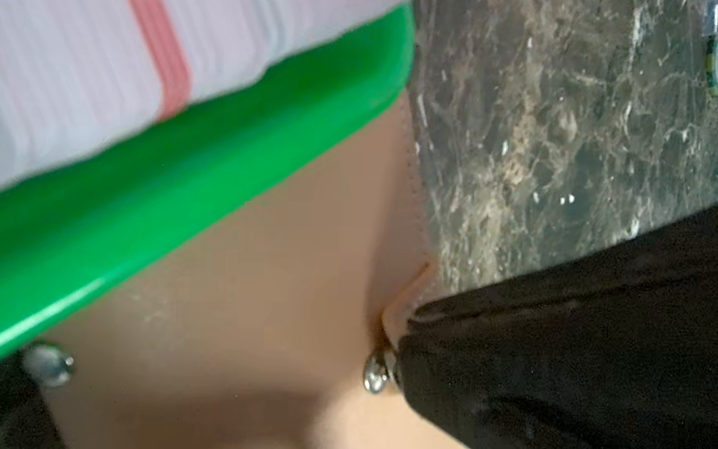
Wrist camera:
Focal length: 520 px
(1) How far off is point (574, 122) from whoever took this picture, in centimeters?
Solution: 20.6 centimeters
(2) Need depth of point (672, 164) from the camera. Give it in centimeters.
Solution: 29.4 centimeters
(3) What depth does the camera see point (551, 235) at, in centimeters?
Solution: 19.7 centimeters
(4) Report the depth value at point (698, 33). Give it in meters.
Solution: 0.318 meters
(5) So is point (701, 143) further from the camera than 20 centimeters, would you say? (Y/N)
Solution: Y
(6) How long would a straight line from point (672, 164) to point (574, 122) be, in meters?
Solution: 0.123 meters
